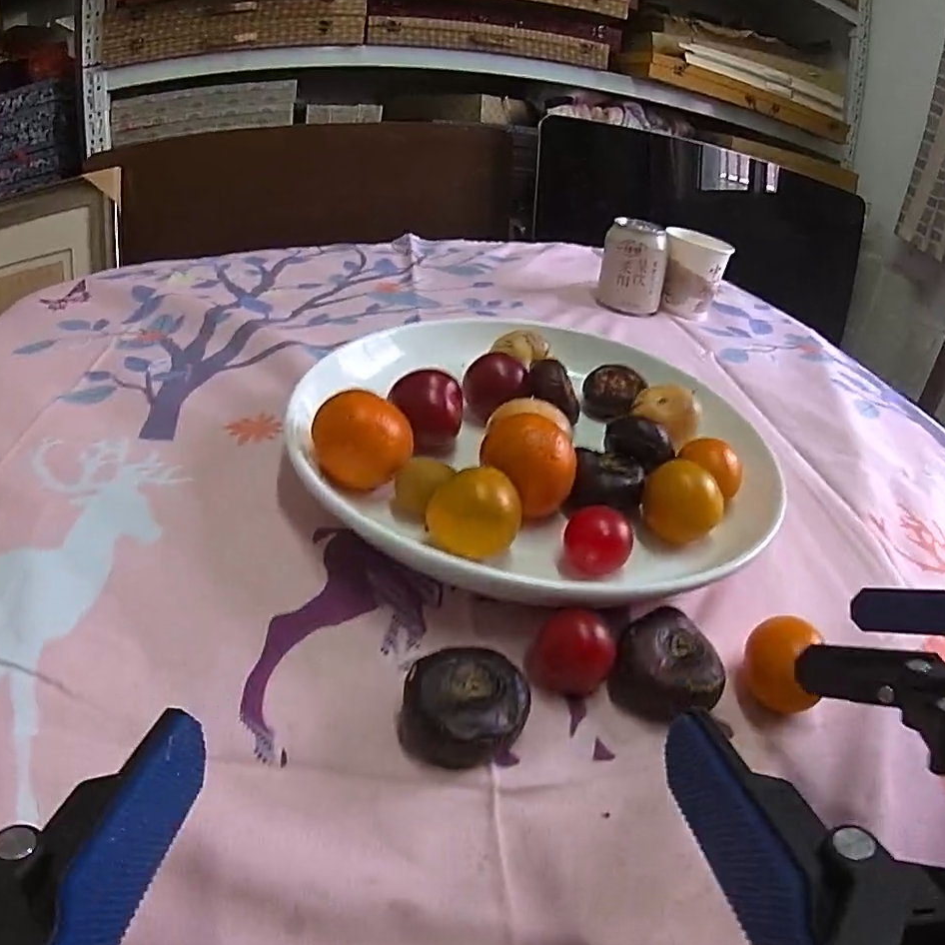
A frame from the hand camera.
Query: With x increasing to the right across the image, is the x-coordinate of the paper cup at x=698, y=271 greater than that of the dark purple fruit at x=466, y=693?
Result: Yes.
Query: Which way would a fan aimed from the dark purple fruit at x=466, y=693 at the loose orange at x=778, y=663 push the air, right or left as seen by the camera?
Result: Right.
Query: If the hand sits mid-frame, which side of it, right or left, has more room to spare because of the drink can at x=633, y=266?
Result: Left.
Query: Which is nearer to bumping into the bottom border of the picture: the paper cup at x=698, y=271 or the loose orange at x=778, y=663?
Result: The loose orange.
